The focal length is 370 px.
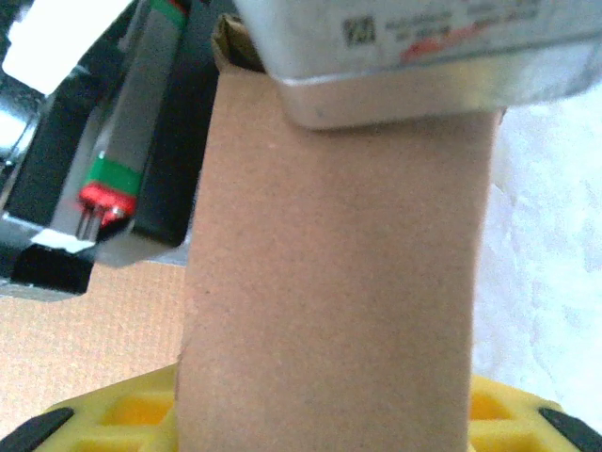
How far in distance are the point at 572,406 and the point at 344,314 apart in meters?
0.270

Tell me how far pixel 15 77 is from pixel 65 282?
0.112 ft

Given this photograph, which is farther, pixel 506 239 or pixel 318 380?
pixel 506 239

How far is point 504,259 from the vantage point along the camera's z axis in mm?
234

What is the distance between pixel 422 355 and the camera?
0.152ft

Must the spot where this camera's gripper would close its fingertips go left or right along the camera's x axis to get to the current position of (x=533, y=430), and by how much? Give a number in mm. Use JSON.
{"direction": "right", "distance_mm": 36}

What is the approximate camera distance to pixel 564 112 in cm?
25.7

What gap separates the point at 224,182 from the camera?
0.048 metres

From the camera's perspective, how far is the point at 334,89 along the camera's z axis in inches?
1.87

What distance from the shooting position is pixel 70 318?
0.589 ft

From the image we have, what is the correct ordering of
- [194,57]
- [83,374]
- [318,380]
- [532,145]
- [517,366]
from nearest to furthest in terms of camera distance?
[318,380] → [194,57] → [83,374] → [517,366] → [532,145]

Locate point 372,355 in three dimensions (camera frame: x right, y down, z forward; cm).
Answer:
(0.9, 1.5, 4.6)

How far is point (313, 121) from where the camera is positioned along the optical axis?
4.9 centimetres

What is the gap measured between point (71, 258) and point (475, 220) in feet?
0.226

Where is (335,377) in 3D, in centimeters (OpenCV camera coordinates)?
(0.4, 1.8, 4.5)

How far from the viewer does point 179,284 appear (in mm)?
192

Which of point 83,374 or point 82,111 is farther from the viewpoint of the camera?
point 83,374

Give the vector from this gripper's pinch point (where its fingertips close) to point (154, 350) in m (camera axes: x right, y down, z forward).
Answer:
(-0.075, 0.026, 0.093)

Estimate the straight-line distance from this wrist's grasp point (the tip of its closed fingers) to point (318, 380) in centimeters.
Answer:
5.1

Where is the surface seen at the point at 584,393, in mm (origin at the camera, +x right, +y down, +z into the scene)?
(182, 105, 235)

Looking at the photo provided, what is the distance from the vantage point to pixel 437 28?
0.135 ft

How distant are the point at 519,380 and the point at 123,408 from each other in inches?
9.40

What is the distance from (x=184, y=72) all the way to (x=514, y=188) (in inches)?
9.41

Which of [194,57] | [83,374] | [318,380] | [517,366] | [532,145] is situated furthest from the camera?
[532,145]

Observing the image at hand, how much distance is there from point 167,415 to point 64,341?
151 millimetres

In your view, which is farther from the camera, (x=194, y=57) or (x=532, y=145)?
(x=532, y=145)

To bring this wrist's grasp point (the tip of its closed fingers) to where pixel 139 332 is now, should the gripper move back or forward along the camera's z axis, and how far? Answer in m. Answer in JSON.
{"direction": "forward", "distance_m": 0.092}
